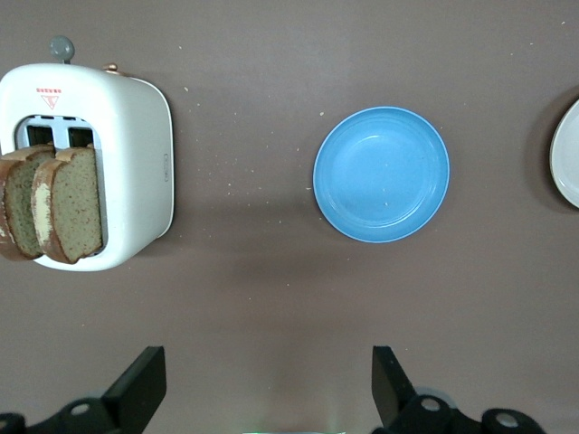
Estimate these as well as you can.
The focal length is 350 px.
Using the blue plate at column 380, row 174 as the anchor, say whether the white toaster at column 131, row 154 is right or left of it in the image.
left
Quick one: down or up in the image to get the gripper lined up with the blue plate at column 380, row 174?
up
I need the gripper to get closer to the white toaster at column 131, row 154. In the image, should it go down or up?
up
